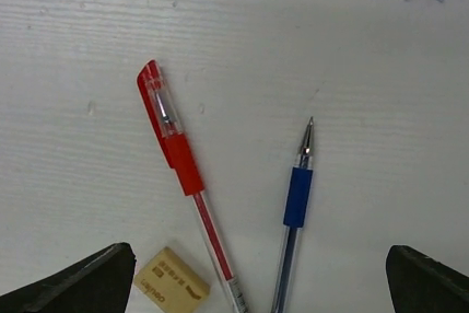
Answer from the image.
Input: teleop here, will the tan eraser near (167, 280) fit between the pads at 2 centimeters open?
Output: No
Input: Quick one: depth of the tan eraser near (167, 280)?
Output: About 20.6 centimeters
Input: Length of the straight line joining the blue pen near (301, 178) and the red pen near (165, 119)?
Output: About 7.0 centimeters
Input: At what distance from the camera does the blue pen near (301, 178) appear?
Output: About 20.9 centimeters
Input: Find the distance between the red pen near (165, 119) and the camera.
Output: About 20.4 centimeters
